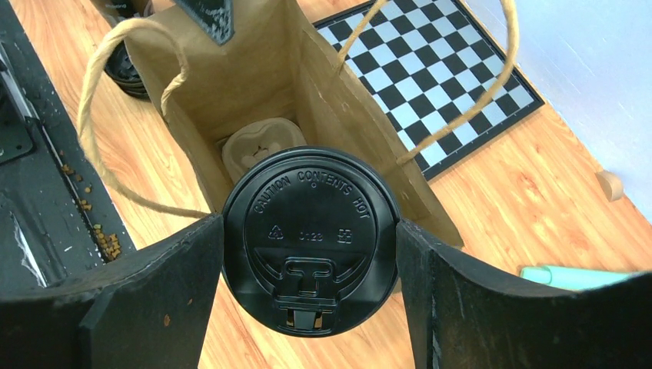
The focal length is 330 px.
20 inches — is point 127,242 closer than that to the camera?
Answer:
yes
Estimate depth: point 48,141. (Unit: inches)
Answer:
17.4 inches
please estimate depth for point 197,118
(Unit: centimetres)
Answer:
31.2 centimetres
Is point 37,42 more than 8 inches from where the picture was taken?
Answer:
yes
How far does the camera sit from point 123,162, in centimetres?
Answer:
44.2 centimetres
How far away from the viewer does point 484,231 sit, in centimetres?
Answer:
50.0 centimetres
